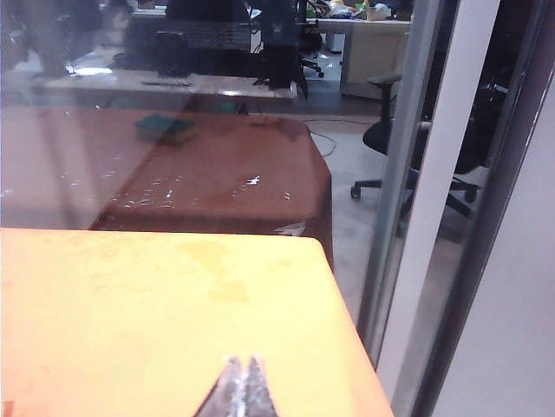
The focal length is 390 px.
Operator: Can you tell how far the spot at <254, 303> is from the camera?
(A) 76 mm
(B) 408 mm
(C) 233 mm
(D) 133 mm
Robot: B
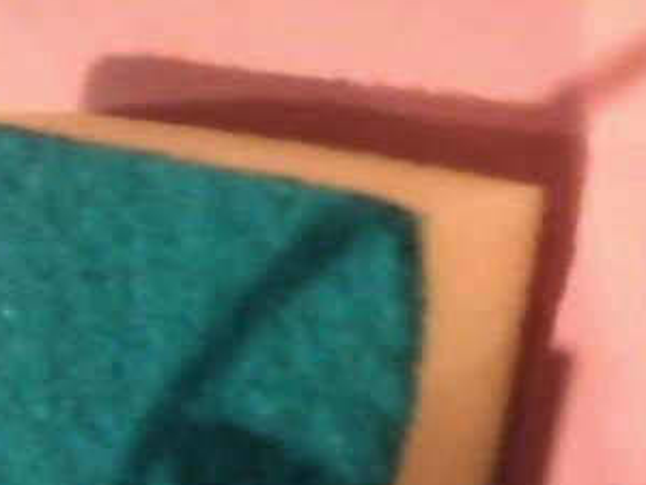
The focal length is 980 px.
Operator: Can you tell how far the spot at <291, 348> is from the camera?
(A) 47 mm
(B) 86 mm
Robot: B
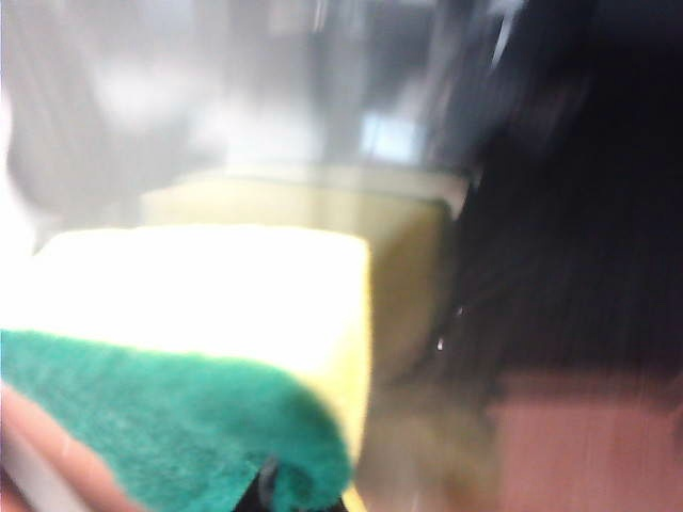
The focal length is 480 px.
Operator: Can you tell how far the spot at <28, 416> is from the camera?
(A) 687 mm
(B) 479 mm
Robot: B
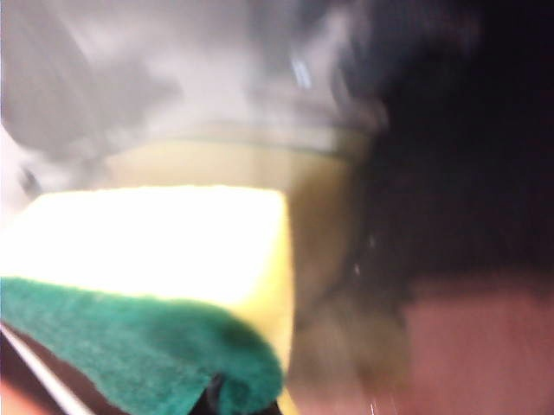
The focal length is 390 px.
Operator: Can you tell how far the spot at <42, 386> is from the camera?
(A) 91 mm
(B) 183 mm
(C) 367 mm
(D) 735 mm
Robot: C
